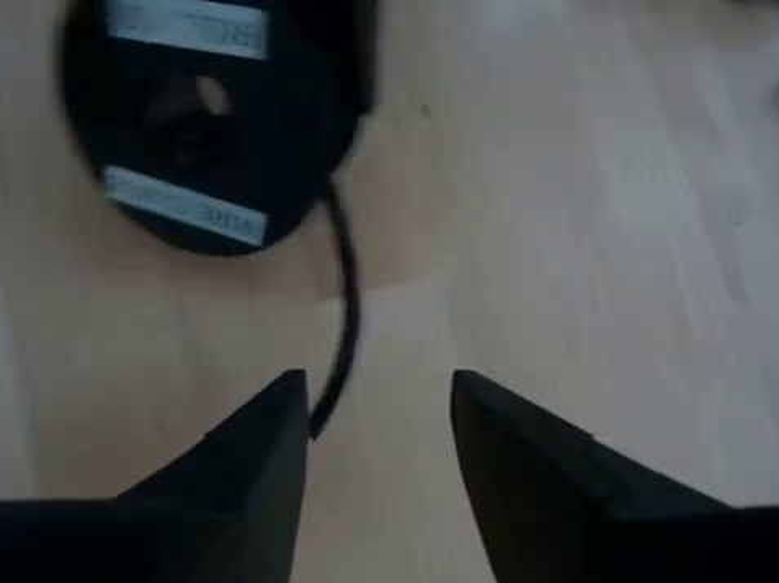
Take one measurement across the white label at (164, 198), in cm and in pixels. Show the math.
Physical span ≈ 4.4 cm
Opposite edges: (105, 180), (265, 231)
Apparent span = √((265 − 105)² + (231 − 180)²) = 168 px
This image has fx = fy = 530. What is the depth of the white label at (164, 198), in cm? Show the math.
Distance = focal length × physical span ÷ apparent span = 530 × 4.4 ÷ 168 = 13.9 cm
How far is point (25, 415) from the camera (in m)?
0.141
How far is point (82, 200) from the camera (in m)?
0.155
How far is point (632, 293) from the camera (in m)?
0.209
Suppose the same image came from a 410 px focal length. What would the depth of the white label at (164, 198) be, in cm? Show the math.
Distance = focal length × physical span ÷ apparent span = 410 × 4.4 ÷ 168 = 10.7 cm
